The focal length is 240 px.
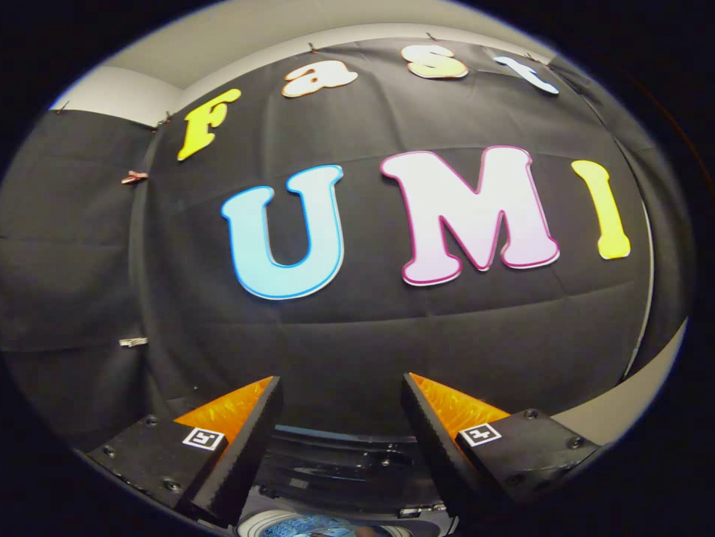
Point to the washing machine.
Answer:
[343, 466]

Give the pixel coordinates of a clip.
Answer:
[133, 177]

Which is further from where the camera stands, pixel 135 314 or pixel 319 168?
pixel 135 314

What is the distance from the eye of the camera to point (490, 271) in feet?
1.332

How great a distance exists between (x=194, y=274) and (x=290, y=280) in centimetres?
30.2

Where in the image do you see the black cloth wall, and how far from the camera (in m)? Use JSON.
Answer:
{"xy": [343, 335], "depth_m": 0.455}

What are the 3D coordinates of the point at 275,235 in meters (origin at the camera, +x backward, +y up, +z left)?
(-0.498, 0.083, 0.173)

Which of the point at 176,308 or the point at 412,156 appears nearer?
the point at 412,156

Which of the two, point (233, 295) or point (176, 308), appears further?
point (176, 308)

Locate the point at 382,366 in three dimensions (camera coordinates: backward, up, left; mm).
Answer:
(-435, -216, -51)

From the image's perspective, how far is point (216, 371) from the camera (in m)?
0.517

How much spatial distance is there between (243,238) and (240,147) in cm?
31.4

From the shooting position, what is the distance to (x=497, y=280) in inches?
15.84

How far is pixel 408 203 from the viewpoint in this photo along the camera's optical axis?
0.443 m

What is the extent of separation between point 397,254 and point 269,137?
18.82 inches

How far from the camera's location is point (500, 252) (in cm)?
40.3

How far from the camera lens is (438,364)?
41.4 cm

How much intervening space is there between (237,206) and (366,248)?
33.9 cm

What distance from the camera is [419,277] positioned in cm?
43.4

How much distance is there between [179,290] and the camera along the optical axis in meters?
0.558
